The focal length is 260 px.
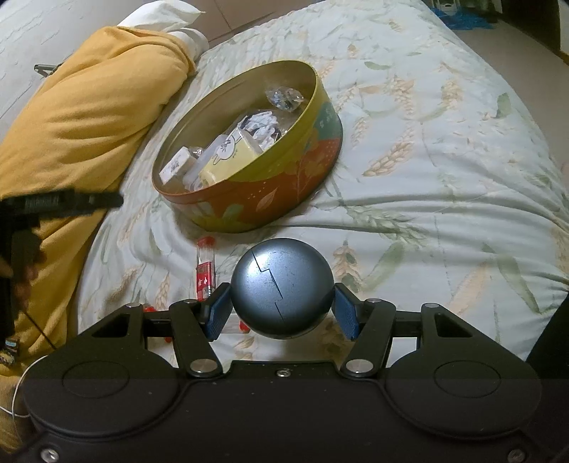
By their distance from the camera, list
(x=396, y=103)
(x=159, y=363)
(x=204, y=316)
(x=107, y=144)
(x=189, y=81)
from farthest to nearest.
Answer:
(x=189, y=81) → (x=107, y=144) → (x=396, y=103) → (x=204, y=316) → (x=159, y=363)

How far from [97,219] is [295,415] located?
581mm

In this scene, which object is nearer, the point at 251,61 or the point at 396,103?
the point at 396,103

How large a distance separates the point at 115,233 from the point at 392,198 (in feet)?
1.554

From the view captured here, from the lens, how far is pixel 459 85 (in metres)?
0.268

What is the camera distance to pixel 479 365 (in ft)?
0.149

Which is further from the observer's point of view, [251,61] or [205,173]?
[251,61]

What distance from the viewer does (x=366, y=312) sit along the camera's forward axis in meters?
0.092

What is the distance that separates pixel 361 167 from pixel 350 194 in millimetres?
38

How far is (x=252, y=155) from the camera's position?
0.247m

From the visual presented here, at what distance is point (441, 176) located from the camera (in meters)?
0.225

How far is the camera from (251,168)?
0.242 metres

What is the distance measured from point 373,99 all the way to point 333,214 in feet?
0.634

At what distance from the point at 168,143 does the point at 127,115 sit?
27.8 centimetres

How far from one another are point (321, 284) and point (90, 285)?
0.466 meters

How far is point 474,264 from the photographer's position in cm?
17.7

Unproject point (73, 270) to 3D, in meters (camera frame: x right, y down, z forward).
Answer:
(-0.400, 0.091, 0.382)

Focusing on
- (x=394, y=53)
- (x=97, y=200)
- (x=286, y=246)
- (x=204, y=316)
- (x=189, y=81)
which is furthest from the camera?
(x=189, y=81)

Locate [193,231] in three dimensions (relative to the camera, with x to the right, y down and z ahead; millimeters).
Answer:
(-121, 11, 346)

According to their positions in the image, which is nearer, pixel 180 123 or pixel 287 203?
pixel 287 203

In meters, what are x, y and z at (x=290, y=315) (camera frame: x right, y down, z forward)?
(0.003, 0.044, 0.122)

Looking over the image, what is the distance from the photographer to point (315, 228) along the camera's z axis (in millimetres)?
265

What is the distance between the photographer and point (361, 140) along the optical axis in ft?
0.985
